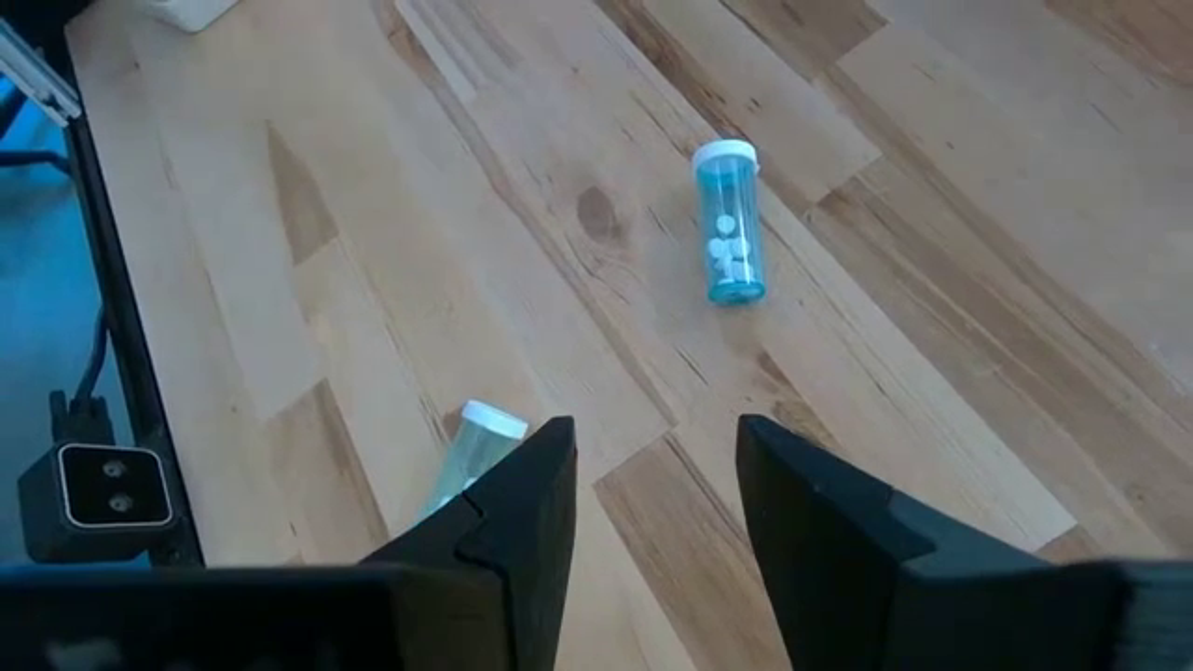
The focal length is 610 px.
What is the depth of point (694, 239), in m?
0.26
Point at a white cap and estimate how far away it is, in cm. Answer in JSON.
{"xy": [491, 418], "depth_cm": 23.8}
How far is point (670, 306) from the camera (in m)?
0.25
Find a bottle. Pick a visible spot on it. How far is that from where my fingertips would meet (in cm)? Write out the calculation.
Where the fingertips would meet: at (667, 438), depth ≈ 10.9 cm
Bottle: at (727, 157), depth ≈ 24.0 cm
Forward = object depth − fingertip depth = 24.0 − 10.9 = 13.1 cm
Right of the fingertips ≈ 3.7 cm
Down from the fingertips ≈ -8.9 cm
Distance = √(forward² + right² + down²) = √(13.1² + 3.7² + (-8.9)²) = 16.3 cm
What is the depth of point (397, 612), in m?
0.04
